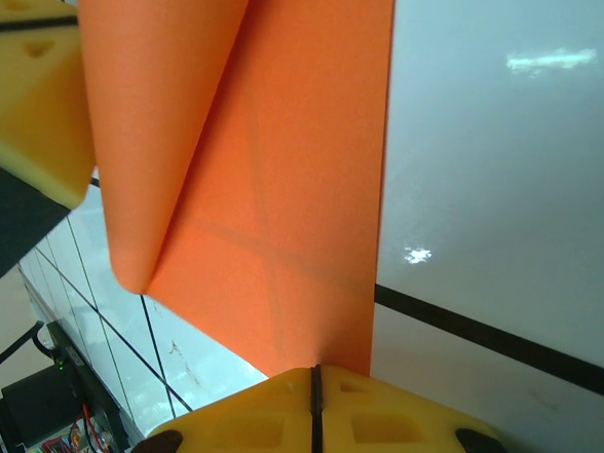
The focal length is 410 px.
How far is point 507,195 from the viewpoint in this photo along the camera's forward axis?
0.050 metres

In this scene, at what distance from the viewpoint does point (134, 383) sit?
0.260 metres

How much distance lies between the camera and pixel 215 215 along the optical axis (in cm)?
10.8

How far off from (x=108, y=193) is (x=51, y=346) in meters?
0.465

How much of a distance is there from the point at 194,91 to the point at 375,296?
0.050m

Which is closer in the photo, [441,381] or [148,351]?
[441,381]

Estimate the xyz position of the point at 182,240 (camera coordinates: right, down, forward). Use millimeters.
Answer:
(-38, 5, 128)

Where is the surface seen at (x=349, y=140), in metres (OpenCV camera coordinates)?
(0.008, -0.014, 0.067)

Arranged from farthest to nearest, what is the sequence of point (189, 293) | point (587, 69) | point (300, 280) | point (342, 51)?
point (189, 293), point (300, 280), point (342, 51), point (587, 69)

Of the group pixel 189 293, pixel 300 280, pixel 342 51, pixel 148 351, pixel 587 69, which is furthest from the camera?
pixel 148 351

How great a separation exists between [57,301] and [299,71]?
44.2 centimetres

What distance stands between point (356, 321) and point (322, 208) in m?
0.023

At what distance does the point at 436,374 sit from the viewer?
68mm

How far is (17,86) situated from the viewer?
8.0cm

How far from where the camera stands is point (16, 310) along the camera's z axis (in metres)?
0.639

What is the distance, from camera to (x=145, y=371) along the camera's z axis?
8.80 inches

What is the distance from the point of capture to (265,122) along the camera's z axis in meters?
0.080

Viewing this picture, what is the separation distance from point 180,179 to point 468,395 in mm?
76

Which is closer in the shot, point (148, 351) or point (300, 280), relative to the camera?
point (300, 280)

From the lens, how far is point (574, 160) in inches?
1.73

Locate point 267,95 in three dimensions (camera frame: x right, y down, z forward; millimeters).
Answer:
(-6, -25, 77)

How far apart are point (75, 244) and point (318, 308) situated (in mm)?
224

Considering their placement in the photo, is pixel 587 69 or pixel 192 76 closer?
pixel 587 69
